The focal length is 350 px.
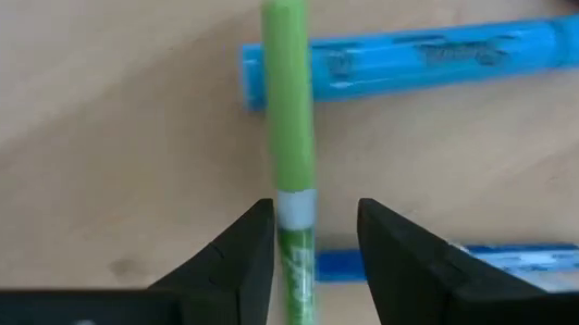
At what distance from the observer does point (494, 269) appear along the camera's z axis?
2.55 inches

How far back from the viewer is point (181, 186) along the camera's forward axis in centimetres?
11.0

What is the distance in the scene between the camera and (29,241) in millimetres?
105

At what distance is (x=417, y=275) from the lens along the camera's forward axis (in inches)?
2.69

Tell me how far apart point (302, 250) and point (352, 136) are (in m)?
0.041

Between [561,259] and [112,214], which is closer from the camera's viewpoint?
[112,214]

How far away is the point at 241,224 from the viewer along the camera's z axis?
0.082 meters

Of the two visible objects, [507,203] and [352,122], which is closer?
[352,122]

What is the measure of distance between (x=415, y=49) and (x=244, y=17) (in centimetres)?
5.0

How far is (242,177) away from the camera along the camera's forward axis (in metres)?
0.113

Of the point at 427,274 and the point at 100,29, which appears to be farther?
the point at 100,29

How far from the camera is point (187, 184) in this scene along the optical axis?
110mm

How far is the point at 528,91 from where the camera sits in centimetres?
12.7

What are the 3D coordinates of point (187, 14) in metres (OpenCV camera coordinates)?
(-0.029, -0.043, 0.099)

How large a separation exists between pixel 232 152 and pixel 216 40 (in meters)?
0.034

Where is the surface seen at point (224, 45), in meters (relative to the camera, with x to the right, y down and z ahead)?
(-0.019, -0.035, 0.103)

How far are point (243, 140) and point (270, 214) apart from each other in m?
0.028

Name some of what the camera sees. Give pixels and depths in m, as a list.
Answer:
- green marker [291, 126]: 0.087 m
